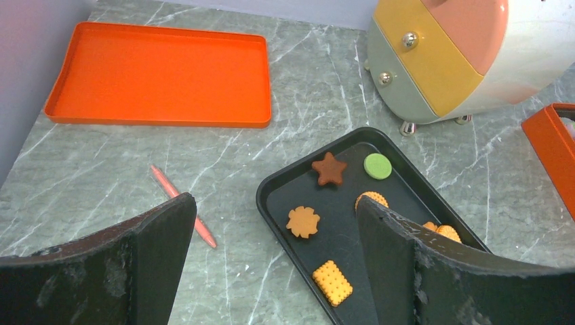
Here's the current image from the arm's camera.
(1) Considering the green round and the orange cookie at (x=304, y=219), which is closer to the gripper's fingertip position?
Solution: orange cookie
(2) Is it at most 210 mm in a straight line from the gripper's fingertips to the baking tray at (x=148, y=74)? Yes or no?
Solution: no
